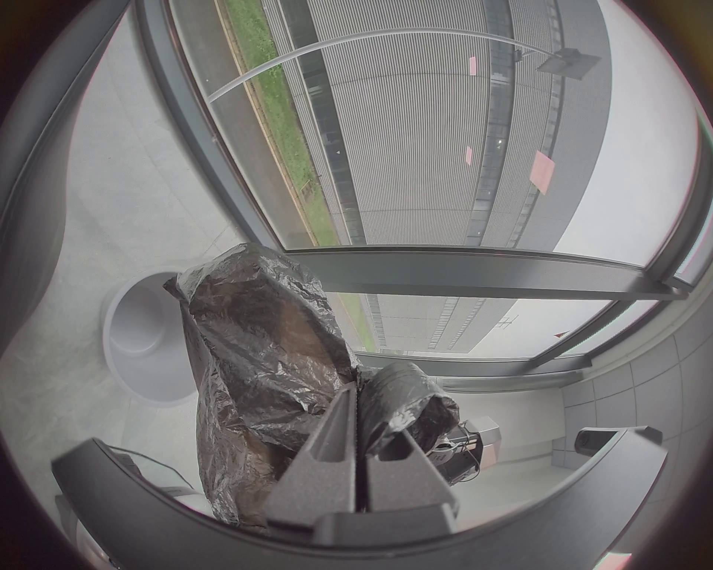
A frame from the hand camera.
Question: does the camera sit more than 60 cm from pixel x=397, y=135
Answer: no

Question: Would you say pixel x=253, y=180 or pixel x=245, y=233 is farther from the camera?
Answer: pixel x=245, y=233

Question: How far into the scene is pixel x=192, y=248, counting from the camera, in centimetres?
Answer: 43.5 cm

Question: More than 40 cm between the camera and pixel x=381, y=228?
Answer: yes

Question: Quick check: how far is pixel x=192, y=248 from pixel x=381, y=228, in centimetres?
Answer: 59.4 cm

